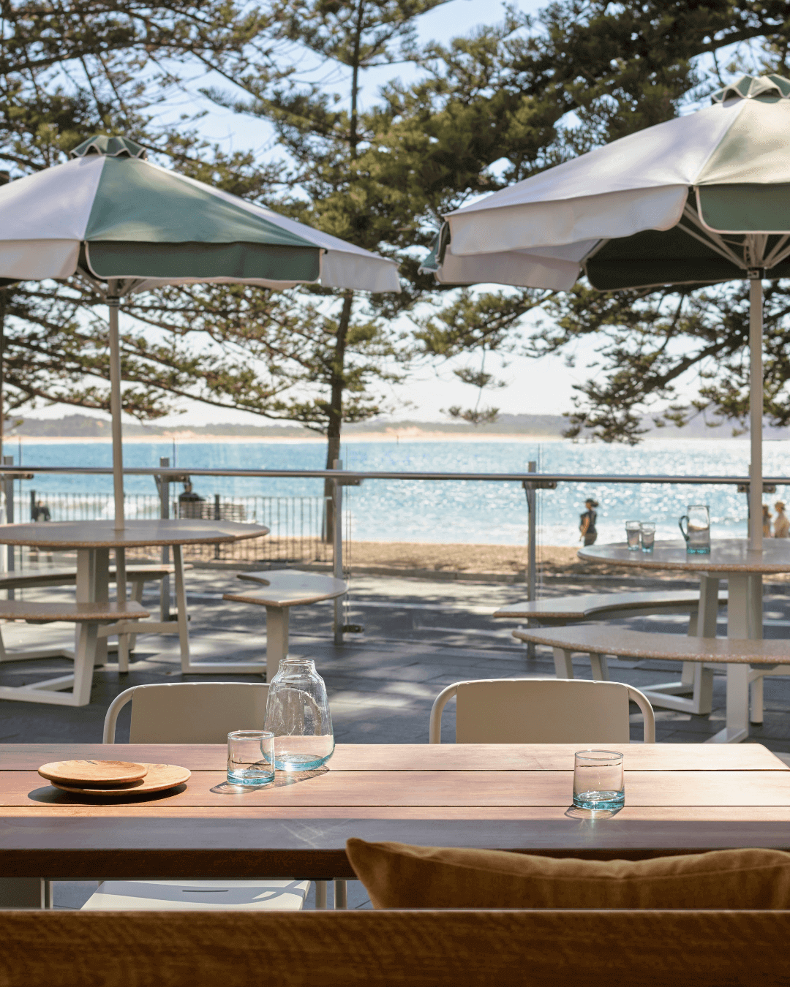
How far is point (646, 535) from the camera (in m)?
4.219
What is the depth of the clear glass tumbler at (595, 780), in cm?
149.4
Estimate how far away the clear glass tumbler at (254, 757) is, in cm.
162.1
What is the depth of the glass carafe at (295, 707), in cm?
165.1
